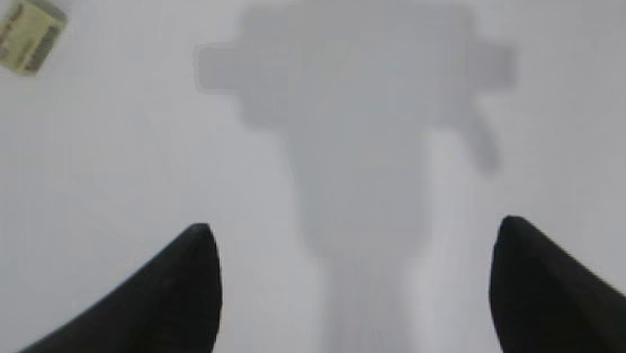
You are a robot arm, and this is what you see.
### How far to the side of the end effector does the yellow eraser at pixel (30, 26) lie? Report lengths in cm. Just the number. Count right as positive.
-14.0

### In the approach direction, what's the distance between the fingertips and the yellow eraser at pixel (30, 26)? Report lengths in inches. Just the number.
5.8

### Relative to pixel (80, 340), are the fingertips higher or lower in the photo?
higher

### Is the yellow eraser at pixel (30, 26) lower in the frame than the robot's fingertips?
no

